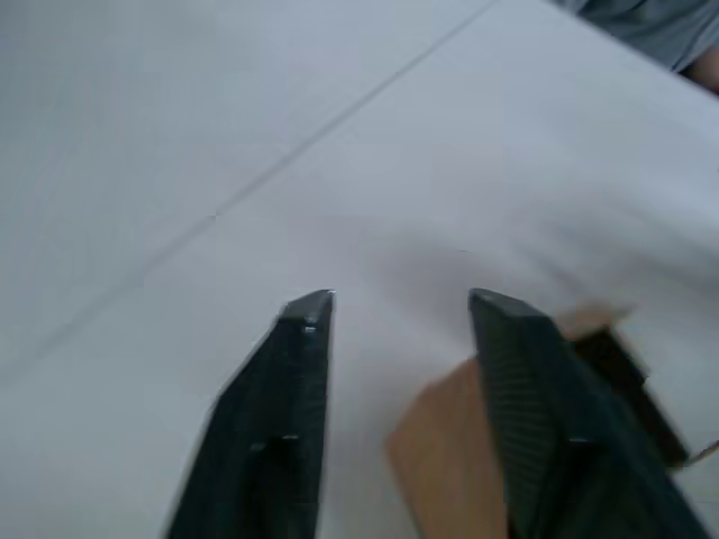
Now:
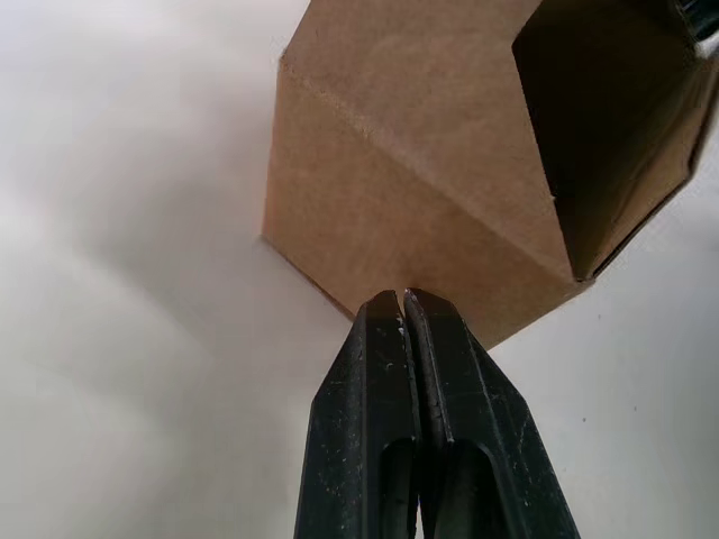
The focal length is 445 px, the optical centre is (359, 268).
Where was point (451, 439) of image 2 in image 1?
on the gripper
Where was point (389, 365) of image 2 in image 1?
on the gripper
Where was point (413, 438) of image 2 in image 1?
on the gripper
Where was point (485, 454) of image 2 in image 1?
on the gripper
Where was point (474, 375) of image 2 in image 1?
on the gripper
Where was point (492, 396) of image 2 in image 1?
on the gripper
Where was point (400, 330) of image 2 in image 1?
on the gripper
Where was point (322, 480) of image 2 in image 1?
on the gripper
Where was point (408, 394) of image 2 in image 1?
on the gripper
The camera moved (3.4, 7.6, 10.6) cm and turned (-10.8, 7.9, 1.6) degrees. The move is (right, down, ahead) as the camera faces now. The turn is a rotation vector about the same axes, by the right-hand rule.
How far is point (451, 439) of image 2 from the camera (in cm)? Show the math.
Same point in image 1: it moves with the camera, so can't triangulate
Estimated depth ~ 5.6 cm
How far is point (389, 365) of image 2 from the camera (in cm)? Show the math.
Same point in image 1: it moves with the camera, so can't triangulate
Estimated depth ~ 6.6 cm
